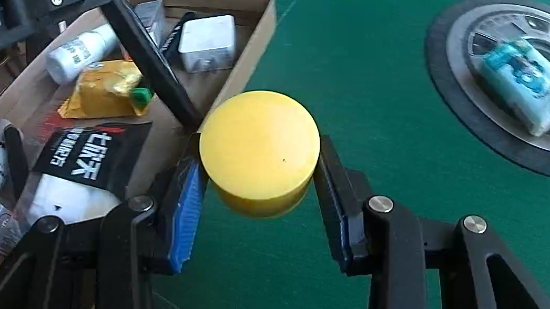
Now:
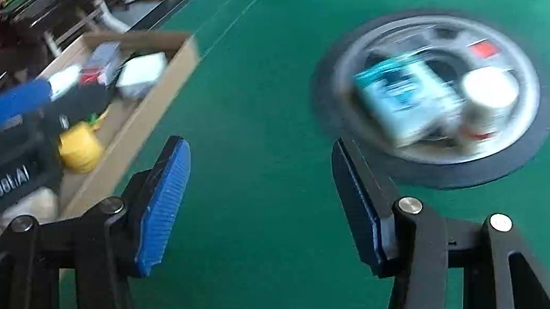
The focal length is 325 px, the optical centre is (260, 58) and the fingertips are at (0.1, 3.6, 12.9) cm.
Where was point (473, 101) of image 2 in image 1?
out of view
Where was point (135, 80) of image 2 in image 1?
[200, 46]
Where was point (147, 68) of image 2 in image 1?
[215, 31]
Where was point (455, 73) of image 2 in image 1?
out of view
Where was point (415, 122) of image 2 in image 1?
out of view
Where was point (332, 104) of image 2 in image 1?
[453, 85]
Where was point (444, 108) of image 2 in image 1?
out of view
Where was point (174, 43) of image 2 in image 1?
[254, 2]
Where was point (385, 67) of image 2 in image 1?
[509, 51]
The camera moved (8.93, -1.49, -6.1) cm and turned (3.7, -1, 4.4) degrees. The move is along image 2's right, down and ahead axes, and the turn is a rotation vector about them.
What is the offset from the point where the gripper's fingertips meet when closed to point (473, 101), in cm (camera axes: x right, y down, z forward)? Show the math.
Match in image 1: out of view, so can't triangulate
Depth by eye ≈ 15.9 cm
Right of the camera ≈ 12.5 cm
Down from the camera ≈ 2.5 cm
Offset = (right, down, depth) - fingertips = (12.5, 2.5, 15.9) - (0.1, 3.6, 12.9) = (12.4, -1.1, 3.0) cm
Between the fingers? no
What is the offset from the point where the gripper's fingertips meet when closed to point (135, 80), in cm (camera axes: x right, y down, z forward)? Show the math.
Match in image 1: (200, 46)
Lens distortion: too large to triangulate
Depth by eye ≈ 32.6 cm
Right of the camera ≈ -13.2 cm
Down from the camera ≈ 2.4 cm
Offset = (right, down, depth) - fingertips = (-13.2, 2.4, 32.6) - (0.1, 3.6, 12.9) = (-13.3, -1.2, 19.7) cm
Between the fingers? no
